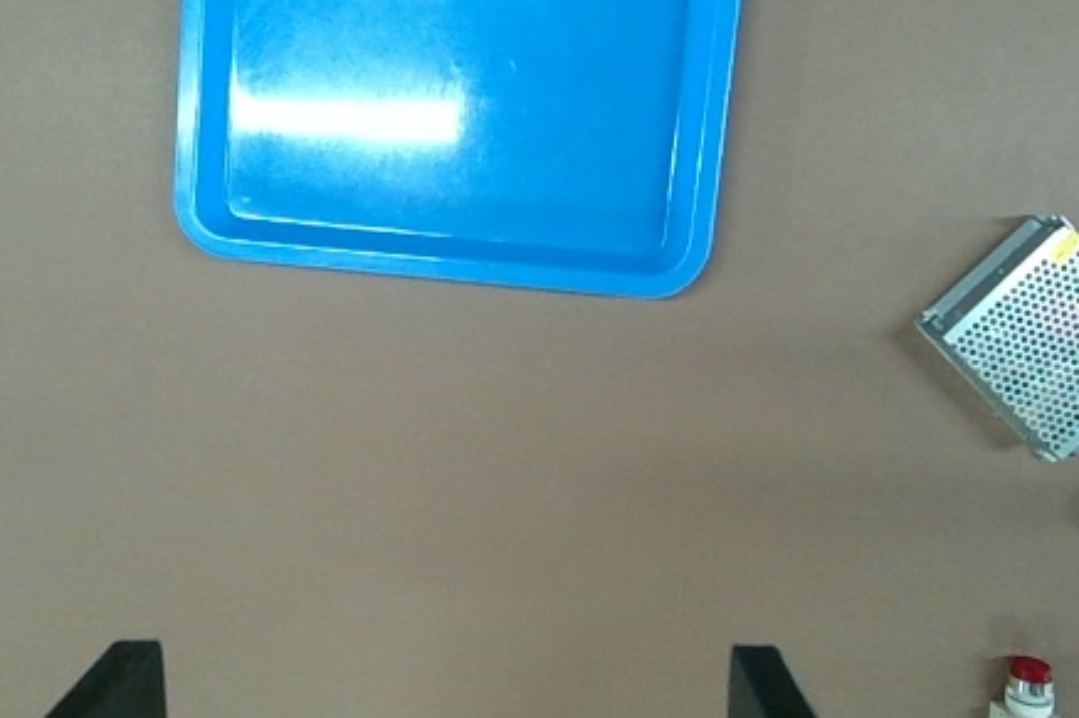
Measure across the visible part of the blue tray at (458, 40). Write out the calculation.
Physical span: about 33.2 cm
Opposite edges: (184, 31), (728, 76)
Apparent span = sqrt((728 - 184)^2 + (76 - 31)^2) = 546 px
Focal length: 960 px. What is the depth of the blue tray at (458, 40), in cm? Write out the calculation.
Depth = focal length * physical span / apparent span = 960 * 33.2 / 546 = 58.4 cm
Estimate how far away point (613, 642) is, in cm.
64.9
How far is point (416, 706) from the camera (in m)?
0.662
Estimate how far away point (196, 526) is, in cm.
65.1
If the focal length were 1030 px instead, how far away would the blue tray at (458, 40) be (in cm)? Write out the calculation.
Depth = focal length * physical span / apparent span = 1030 * 33.2 / 546 = 62.6 cm
